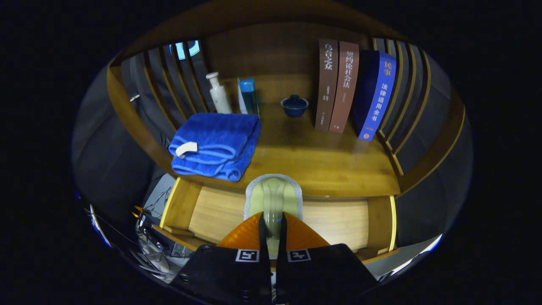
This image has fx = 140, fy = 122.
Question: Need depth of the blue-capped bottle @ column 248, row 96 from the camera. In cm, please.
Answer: 30.9 cm.

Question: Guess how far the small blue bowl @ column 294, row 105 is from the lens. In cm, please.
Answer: 35.4 cm.

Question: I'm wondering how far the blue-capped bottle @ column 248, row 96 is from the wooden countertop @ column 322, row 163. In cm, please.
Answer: 24.8 cm.

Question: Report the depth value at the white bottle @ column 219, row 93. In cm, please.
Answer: 30.7 cm.

